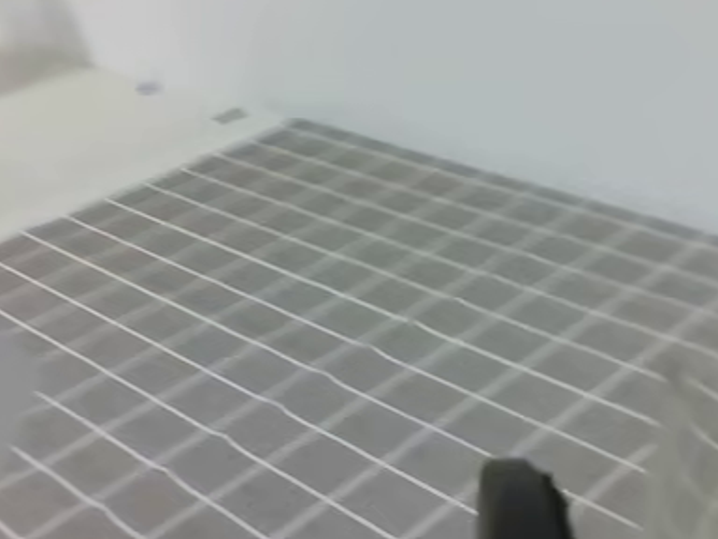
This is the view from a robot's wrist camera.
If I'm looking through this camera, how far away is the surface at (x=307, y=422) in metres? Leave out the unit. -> 0.611
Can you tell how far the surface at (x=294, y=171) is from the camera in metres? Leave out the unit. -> 0.932
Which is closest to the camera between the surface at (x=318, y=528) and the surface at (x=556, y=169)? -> surface at (x=318, y=528)
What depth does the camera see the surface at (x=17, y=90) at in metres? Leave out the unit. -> 1.223
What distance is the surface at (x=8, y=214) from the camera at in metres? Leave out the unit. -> 0.905
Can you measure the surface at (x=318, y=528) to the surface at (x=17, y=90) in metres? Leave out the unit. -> 0.834
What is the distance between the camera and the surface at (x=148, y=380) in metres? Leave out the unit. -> 0.658
